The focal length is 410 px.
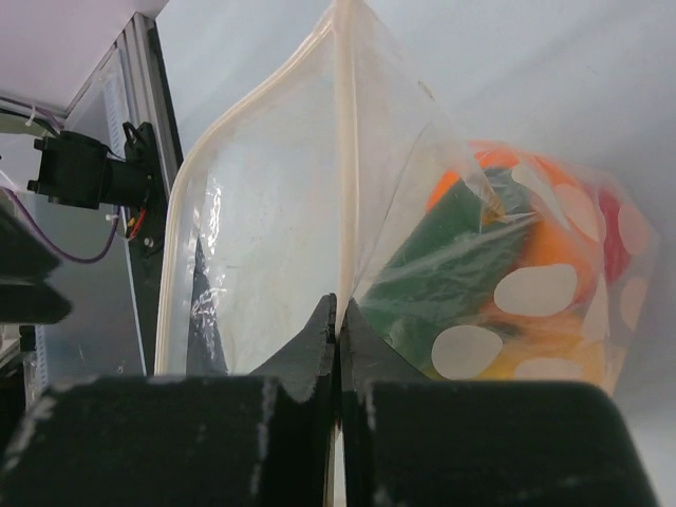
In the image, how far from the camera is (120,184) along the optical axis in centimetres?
54.9

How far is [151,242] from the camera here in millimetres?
582

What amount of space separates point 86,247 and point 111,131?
0.207m

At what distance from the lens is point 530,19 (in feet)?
1.007

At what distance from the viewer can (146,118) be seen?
24.91 inches

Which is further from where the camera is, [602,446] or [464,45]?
[464,45]

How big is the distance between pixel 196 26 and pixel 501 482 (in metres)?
0.672

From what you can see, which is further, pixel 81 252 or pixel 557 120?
pixel 81 252

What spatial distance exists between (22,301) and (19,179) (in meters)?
0.340

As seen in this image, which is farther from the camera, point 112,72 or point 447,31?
point 112,72

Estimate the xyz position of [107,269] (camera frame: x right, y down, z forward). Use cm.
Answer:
(-38.1, 3.2, 66.5)

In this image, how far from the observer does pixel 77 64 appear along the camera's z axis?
2.463ft

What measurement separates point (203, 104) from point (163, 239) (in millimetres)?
191

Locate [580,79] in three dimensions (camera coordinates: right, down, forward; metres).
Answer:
(0.168, -0.119, 0.284)

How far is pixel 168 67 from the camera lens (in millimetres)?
609

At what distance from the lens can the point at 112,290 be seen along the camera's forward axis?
0.651m

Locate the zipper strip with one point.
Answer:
[341,158]

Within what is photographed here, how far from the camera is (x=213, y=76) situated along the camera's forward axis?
53.9 cm
